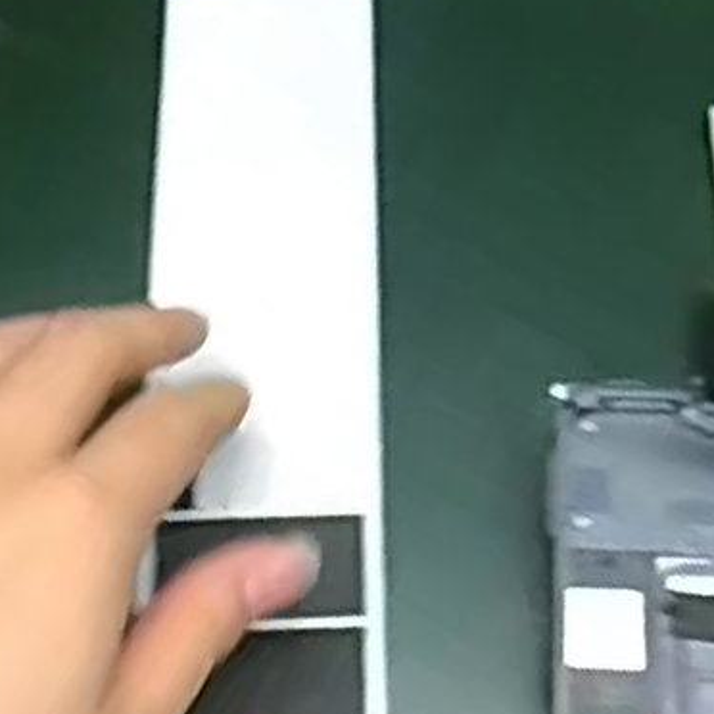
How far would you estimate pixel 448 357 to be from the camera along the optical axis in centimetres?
35.9

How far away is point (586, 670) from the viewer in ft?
0.975

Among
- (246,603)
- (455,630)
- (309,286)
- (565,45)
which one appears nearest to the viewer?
(246,603)

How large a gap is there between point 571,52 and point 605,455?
141mm

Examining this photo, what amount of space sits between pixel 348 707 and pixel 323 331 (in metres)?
0.093

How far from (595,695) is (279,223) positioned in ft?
0.490

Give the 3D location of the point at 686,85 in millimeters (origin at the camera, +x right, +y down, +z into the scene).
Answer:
(90, -74, 402)

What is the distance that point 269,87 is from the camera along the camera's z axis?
400mm

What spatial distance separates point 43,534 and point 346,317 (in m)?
0.130

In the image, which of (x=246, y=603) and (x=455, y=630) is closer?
(x=246, y=603)

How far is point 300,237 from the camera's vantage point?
1.238 ft

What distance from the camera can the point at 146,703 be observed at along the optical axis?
10.66 inches

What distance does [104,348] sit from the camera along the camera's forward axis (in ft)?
0.986

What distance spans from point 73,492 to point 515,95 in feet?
0.636

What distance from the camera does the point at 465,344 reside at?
36.1cm

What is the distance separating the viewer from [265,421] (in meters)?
0.352

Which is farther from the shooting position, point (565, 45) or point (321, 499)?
point (565, 45)

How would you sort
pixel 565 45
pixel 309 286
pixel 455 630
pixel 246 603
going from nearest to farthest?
pixel 246 603 < pixel 455 630 < pixel 309 286 < pixel 565 45

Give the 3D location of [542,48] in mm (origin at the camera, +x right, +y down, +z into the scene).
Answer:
(51, -85, 410)

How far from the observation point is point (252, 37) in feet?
1.339

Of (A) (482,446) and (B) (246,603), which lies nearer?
(B) (246,603)

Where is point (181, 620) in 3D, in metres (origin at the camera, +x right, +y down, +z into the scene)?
(-0.034, 0.051, 0.284)
